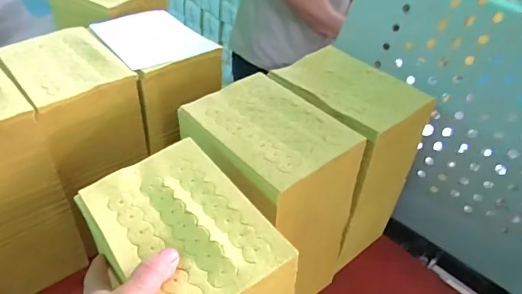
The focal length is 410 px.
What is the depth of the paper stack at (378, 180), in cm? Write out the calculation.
Edges: (316, 51), (380, 236)
True size ≈ 26.5 cm
Apparent size = √((380 - 316)² + (236 - 51)²) = 196 px
Distance from the camera = focal length · true size / apparent size = 410 · 26.5 / 196 = 55.4 cm
